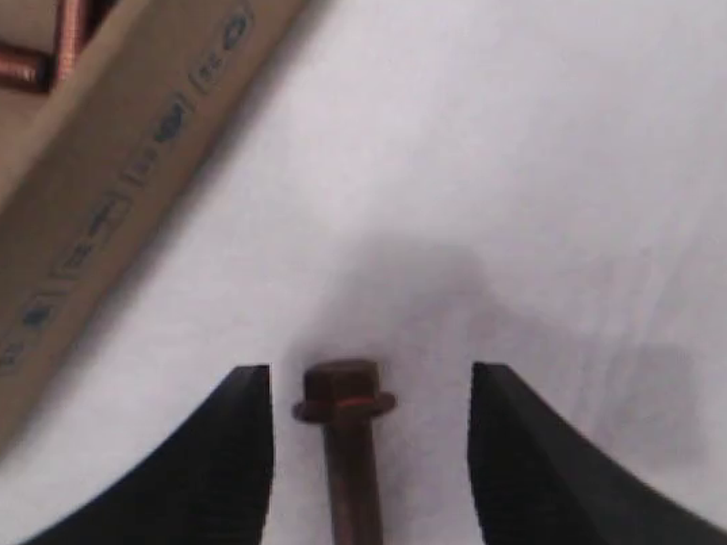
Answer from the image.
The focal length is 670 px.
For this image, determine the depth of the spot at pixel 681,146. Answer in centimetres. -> About 13.2 cm.
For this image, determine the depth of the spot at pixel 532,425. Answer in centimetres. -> About 9.3 cm.
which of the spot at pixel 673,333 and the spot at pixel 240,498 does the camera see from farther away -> The spot at pixel 673,333.
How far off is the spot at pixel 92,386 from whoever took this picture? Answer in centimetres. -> About 13.8 cm.
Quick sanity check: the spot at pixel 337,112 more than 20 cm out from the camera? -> Nope.
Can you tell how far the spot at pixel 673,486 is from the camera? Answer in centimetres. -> About 13.0 cm.
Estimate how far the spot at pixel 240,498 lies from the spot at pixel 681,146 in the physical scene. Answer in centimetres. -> About 10.5 cm.
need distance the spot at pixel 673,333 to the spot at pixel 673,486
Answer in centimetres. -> About 2.9 cm.
